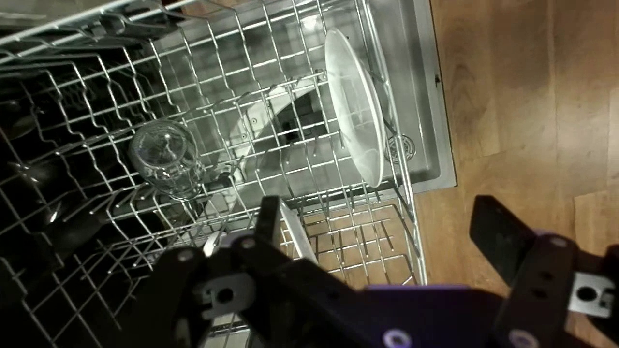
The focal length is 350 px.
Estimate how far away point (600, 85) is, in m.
1.033
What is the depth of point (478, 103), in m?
1.080
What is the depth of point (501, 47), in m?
1.013
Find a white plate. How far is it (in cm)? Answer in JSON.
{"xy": [360, 137], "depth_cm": 48.7}
